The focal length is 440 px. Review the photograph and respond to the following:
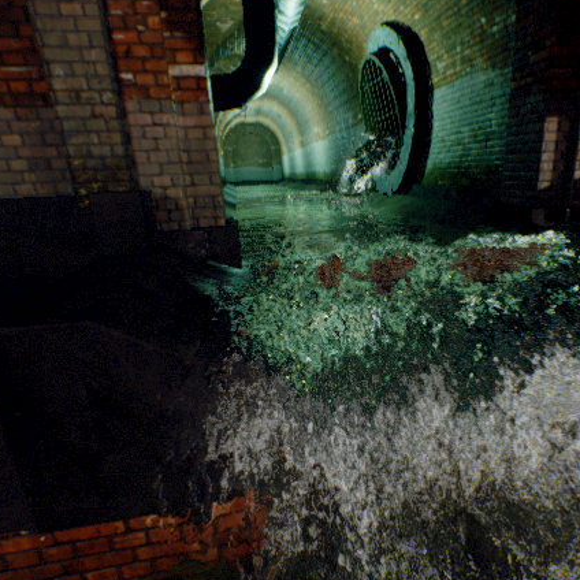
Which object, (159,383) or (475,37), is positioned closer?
(159,383)

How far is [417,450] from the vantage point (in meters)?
2.54

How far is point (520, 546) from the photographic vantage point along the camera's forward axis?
2840 millimetres

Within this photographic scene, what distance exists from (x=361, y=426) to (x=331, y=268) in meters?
2.93

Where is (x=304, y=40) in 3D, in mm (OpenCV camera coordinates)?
(533, -7264, 13673)

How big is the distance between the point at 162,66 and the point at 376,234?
4.49 meters

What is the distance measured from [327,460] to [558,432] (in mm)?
1659

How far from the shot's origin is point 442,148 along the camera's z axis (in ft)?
26.3

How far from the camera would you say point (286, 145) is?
105 feet

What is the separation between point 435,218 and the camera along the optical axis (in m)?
7.06

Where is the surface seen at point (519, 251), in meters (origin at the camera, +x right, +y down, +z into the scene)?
(2.40, -0.40, 4.38)

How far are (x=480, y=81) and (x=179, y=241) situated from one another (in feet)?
17.6

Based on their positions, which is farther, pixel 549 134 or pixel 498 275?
pixel 549 134

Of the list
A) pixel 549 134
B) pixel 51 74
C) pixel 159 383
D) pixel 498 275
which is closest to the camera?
pixel 159 383

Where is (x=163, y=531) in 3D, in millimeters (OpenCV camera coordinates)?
(-643, 1253, 2243)

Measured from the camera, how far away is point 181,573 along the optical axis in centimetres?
231

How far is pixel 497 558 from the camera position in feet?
9.32

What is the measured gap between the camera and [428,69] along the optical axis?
828 centimetres

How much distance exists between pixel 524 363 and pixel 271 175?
37.2 meters

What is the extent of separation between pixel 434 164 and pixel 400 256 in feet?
12.8

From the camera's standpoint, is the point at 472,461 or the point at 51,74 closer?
the point at 472,461

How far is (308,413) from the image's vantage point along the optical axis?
6.79 feet

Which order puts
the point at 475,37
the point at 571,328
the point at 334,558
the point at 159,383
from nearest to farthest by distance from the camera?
1. the point at 159,383
2. the point at 334,558
3. the point at 571,328
4. the point at 475,37
